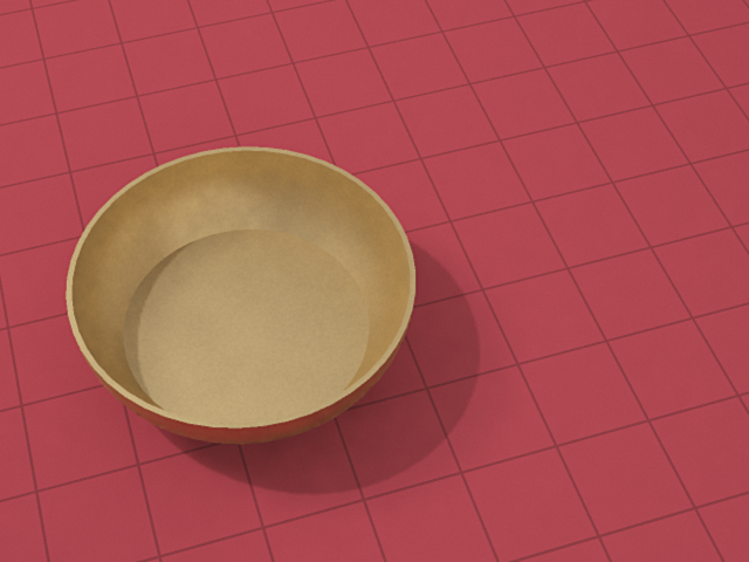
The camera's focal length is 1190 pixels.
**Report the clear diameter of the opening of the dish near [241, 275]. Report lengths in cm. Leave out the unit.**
7.7

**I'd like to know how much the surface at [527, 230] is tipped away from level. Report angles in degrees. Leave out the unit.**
0

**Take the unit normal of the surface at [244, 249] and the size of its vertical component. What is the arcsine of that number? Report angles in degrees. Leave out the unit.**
90

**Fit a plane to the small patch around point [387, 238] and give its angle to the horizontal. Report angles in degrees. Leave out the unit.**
77

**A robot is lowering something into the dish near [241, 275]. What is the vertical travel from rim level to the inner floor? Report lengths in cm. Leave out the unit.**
2.0

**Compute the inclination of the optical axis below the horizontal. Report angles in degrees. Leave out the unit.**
53

